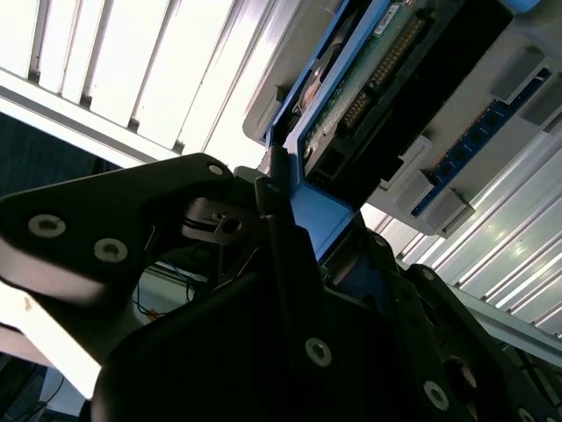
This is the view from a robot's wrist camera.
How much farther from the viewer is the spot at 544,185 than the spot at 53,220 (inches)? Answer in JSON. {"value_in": 9.3}
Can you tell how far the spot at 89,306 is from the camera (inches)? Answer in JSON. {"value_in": 2.6}
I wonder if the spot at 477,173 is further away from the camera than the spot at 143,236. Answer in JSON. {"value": true}
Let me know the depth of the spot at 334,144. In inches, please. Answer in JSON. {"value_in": 4.8}
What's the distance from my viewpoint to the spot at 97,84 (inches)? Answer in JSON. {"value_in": 10.6}
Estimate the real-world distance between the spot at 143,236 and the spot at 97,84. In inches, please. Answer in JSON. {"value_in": 9.5}
